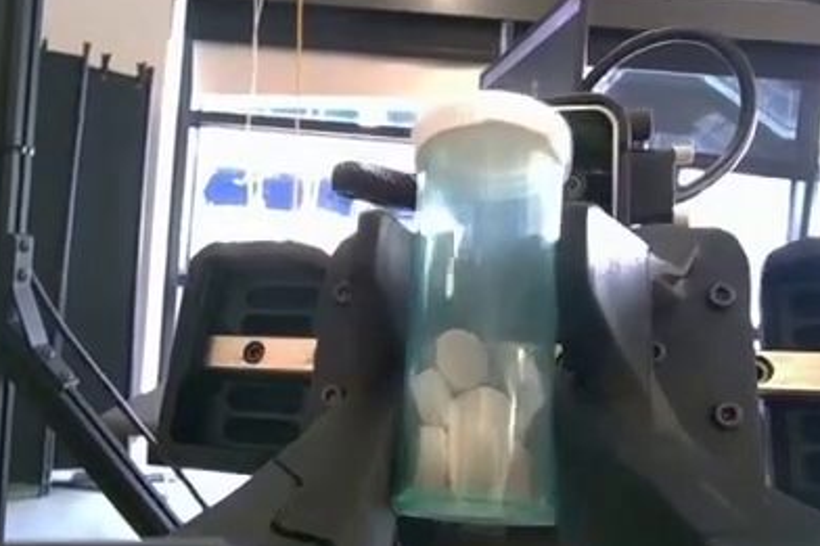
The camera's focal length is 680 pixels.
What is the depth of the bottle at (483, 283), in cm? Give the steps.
Actual size ≈ 6.1 cm
Edge pixels: (473, 522), (492, 93)
Size in the image = √((492 − 473)² + (522 − 93)²) = 429 px
Distance from the camera = focal length × actual size ÷ size in the image = 680 × 6.1 ÷ 429 = 9.7 cm
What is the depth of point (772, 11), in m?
3.291
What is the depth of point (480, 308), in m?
0.097
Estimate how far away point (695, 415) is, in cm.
14.0
